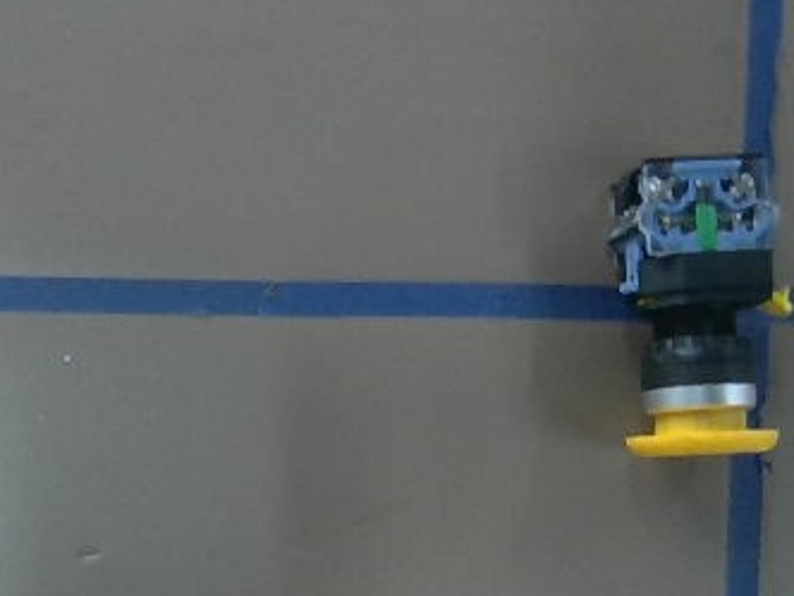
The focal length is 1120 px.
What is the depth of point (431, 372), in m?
0.30
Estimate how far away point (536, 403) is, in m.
0.31
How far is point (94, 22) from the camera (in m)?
0.30
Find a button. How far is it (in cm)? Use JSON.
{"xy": [704, 324], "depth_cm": 28.2}
